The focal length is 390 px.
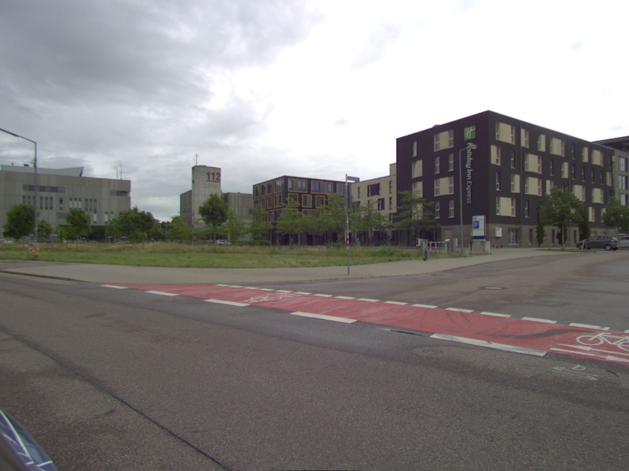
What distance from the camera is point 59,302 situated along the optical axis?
981 cm

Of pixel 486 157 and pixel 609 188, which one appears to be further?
pixel 609 188

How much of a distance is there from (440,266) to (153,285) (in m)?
13.4

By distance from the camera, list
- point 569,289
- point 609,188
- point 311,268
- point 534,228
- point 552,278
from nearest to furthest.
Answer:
point 569,289, point 552,278, point 311,268, point 534,228, point 609,188

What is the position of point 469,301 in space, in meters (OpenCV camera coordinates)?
(3.27, 1.36, 8.21)

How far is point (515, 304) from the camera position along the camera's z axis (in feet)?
25.0

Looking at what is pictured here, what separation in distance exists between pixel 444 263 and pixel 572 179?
48475 mm

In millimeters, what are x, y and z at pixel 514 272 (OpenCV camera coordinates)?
(7978, 1460, 15448)

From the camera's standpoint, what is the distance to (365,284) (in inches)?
468

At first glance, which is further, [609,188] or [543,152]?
[609,188]

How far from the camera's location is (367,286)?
11529 mm

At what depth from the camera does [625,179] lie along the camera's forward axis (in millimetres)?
68610

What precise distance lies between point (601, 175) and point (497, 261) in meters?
55.0

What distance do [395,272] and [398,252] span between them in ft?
42.1

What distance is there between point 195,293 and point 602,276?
1440cm

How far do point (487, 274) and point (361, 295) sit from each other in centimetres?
831

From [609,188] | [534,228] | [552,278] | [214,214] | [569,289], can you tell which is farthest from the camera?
[609,188]

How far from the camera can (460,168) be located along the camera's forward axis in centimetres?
4960

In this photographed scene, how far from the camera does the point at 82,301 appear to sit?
32.4ft

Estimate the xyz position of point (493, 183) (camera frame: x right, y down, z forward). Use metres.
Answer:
(21.54, -6.13, 46.72)

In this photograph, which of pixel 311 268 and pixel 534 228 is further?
pixel 534 228

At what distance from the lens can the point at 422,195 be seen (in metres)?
55.0

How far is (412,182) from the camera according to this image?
5658 centimetres
